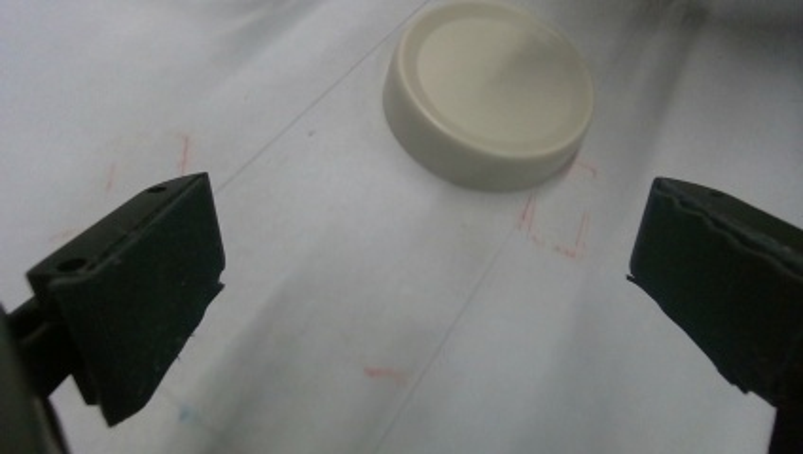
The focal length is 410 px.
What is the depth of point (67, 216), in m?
0.131
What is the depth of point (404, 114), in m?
0.152
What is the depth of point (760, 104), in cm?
20.8
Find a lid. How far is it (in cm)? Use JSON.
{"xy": [489, 89], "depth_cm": 15.6}
